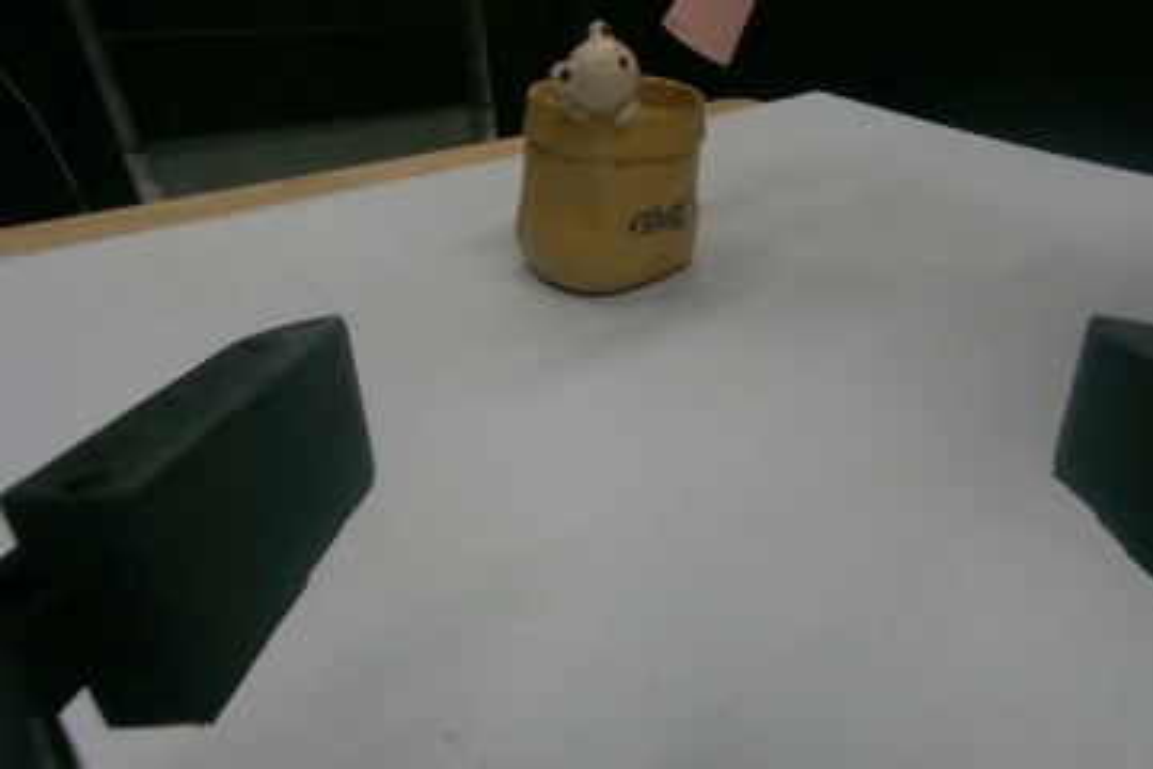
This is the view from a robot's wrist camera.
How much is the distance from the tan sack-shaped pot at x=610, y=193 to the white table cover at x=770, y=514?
It's about 147 mm.
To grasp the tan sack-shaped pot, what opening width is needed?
I'd put it at 71 mm.
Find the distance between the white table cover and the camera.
Depth: 200 mm.
